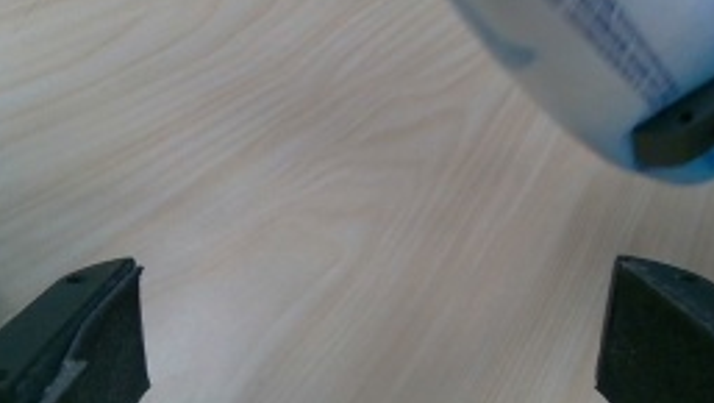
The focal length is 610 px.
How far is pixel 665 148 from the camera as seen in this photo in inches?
6.39

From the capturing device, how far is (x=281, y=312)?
20.4 cm

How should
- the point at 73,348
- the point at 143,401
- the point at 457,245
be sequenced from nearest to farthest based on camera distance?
the point at 73,348, the point at 143,401, the point at 457,245

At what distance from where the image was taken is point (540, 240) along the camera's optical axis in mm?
277

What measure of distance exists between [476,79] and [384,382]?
0.672ft

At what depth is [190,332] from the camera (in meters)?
0.187

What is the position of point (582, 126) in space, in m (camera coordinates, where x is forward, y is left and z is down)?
(0.166, -0.059, -0.019)

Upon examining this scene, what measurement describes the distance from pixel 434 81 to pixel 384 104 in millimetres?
43

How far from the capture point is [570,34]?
145 mm

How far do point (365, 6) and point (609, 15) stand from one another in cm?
23.3

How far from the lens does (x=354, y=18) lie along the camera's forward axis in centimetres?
34.7

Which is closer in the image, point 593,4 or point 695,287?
point 695,287

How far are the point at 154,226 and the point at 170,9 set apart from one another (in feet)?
0.438

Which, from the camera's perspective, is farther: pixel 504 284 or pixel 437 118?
pixel 437 118

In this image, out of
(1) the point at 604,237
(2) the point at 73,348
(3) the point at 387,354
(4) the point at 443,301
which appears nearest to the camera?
(2) the point at 73,348

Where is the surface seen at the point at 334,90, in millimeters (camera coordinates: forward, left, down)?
(297, 11, -53)

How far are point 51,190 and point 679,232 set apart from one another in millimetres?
296

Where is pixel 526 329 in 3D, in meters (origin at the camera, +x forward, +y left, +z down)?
(0.239, -0.066, 0.051)

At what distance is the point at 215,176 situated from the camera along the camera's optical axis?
0.234 meters

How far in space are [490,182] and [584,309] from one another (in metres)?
0.073

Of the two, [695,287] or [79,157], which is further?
[79,157]

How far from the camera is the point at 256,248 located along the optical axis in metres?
0.218

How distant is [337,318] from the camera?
0.690ft
